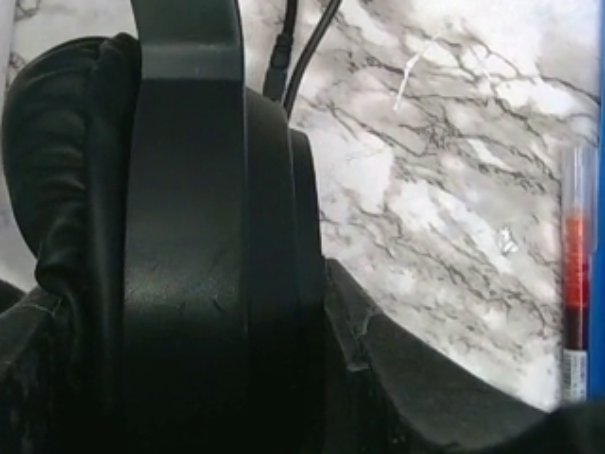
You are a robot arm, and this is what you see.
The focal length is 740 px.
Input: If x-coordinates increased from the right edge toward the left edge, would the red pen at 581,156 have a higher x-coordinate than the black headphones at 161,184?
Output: no
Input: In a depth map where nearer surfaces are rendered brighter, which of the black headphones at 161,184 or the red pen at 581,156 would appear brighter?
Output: the black headphones
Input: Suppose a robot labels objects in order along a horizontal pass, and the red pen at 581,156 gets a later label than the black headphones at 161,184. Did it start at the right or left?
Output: left
